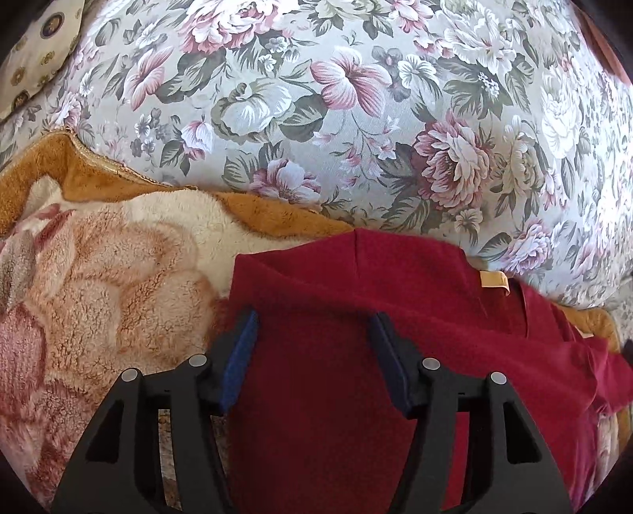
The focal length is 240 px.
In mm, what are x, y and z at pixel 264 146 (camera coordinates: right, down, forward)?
(-41, -92, 181)

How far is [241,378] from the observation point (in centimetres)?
8.5

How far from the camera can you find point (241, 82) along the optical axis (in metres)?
0.156

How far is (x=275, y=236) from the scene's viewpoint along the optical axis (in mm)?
171

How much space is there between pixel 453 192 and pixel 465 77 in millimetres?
116

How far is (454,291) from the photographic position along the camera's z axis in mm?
168

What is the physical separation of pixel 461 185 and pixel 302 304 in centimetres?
17.1

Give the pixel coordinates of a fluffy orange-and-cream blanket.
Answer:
(99, 297)

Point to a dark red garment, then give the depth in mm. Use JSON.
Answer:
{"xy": [395, 285], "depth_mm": 156}

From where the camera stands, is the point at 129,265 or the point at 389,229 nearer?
the point at 129,265

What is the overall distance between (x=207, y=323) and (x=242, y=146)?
14.4 cm

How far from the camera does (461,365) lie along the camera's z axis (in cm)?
11.3

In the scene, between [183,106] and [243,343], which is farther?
[183,106]

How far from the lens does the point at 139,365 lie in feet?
0.279

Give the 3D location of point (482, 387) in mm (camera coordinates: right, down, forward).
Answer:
(62, 47, 65)

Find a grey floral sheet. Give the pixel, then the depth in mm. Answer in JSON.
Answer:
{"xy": [356, 118], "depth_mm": 166}

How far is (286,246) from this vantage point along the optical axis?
16.8cm

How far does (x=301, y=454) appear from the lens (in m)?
0.081

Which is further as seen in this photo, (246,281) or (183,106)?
(183,106)

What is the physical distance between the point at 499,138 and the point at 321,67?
0.563 feet

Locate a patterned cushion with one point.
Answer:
(35, 59)
